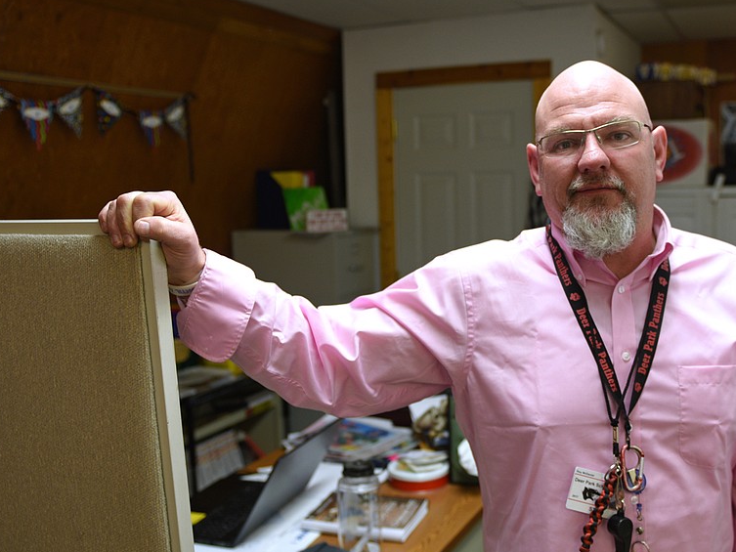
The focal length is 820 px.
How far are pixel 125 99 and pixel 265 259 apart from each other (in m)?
1.20

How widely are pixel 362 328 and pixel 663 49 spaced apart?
4.64 m

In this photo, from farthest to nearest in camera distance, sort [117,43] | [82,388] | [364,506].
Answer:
1. [117,43]
2. [364,506]
3. [82,388]

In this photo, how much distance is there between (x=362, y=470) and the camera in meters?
1.98

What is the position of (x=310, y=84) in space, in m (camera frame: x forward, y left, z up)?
(4.89, 0.33, 1.12)

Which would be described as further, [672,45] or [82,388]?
[672,45]

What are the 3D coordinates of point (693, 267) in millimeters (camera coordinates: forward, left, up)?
(1403, -571, 16)

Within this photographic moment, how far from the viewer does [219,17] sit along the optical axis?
154 inches

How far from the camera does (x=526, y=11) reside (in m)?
4.21

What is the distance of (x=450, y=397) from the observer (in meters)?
2.54

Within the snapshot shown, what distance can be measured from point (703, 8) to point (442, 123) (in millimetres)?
1496

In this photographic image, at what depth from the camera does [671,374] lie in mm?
1300

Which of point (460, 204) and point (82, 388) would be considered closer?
point (82, 388)

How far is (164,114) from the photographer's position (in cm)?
392

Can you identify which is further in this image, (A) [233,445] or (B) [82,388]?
(A) [233,445]

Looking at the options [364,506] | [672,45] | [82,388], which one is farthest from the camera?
[672,45]

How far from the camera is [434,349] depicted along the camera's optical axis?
1.37 meters

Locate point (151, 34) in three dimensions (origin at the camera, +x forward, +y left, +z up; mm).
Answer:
(3687, 939, 1050)

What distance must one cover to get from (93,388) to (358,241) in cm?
355

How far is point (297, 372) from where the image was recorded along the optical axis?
50.7 inches

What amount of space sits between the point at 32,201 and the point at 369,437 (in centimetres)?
170

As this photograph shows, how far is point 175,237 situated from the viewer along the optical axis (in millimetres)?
1067

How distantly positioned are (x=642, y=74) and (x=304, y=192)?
6.66 feet
